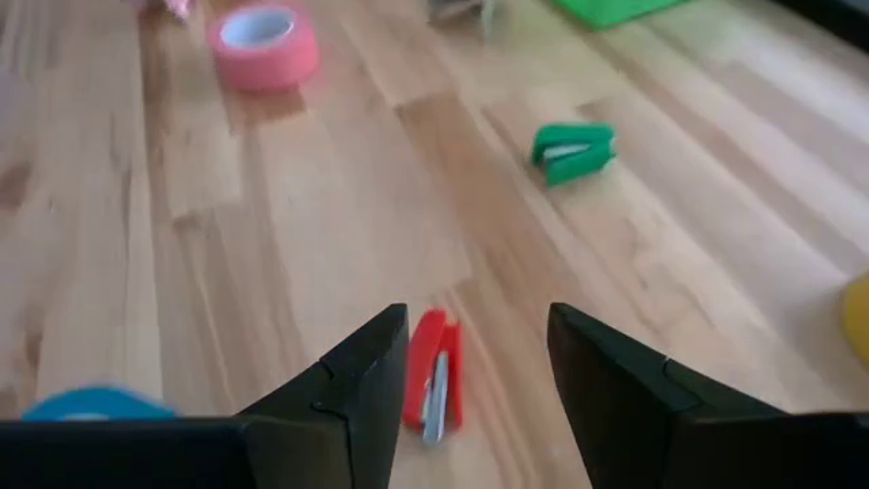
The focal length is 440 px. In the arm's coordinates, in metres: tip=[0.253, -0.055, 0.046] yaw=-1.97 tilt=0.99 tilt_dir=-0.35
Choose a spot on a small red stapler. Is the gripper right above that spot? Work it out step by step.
Small red stapler: pixel (432, 385)
Spot straight below the gripper: (483, 397)
Offset right in the picture ≈ -0.018 m
Offset up in the picture ≈ 0.003 m
Picture right, in the arm's axes = (cos(yaw), sin(yaw)) = (cos(-1.97), sin(-1.97)) = (-0.389, -0.921)
Picture up, in the arm's axes = (-sin(yaw), cos(yaw)) = (0.921, -0.389)
Move = offset right · picture right + offset up · picture up = -0.018 · (-0.389, -0.921) + 0.003 · (0.921, -0.389) = (0.010, 0.015) m
Target = tip + move = (0.253, -0.055) + (0.010, 0.015) = (0.263, -0.040) m
Distance to move = √(0.010² + 0.015²) = 0.018 m
Lined up (within 0.02 m)? 0.018 < 0.02, so yes
